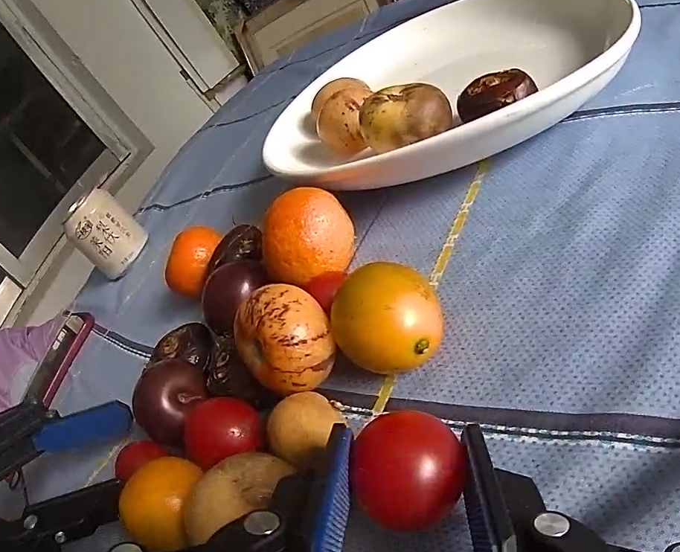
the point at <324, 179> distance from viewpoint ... 0.22 m
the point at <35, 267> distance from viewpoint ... 1.21 m
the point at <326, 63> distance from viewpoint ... 0.56 m
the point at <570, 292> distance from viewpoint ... 0.14 m
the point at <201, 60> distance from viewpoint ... 1.54 m
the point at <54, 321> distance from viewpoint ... 0.86 m
